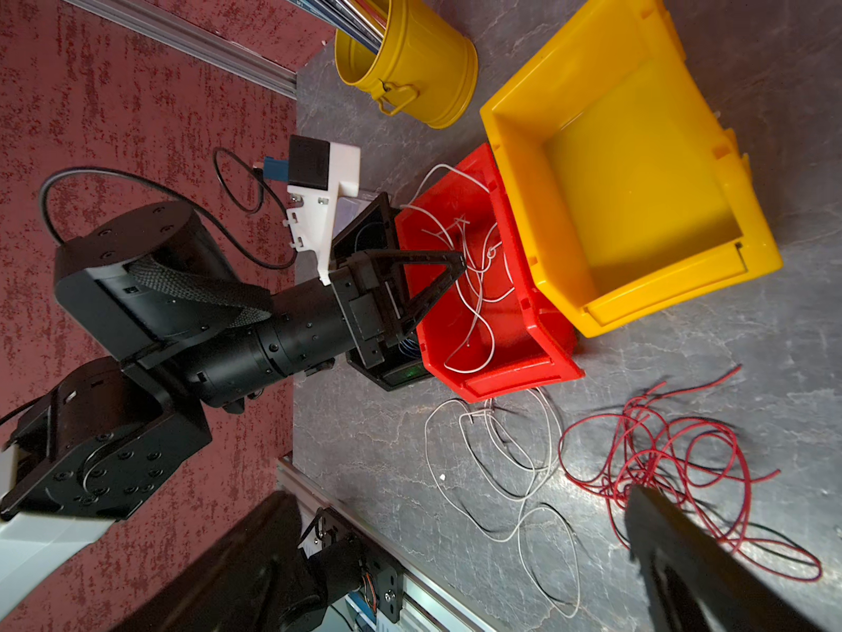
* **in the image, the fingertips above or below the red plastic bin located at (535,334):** below
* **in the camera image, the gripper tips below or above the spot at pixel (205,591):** above
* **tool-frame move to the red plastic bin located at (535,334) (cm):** 5 right / 4 down / 16 forward
